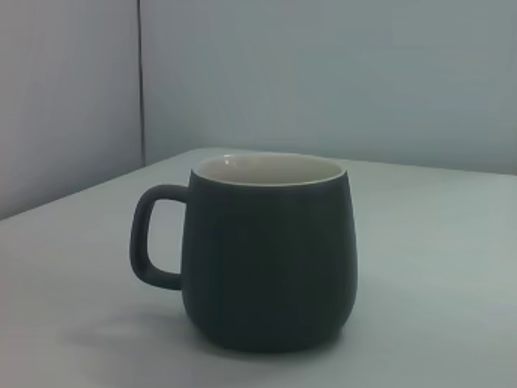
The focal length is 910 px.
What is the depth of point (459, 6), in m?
0.81
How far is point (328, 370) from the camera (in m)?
0.44
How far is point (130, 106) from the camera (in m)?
0.88
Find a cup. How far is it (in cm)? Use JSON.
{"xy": [266, 250], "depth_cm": 44.5}
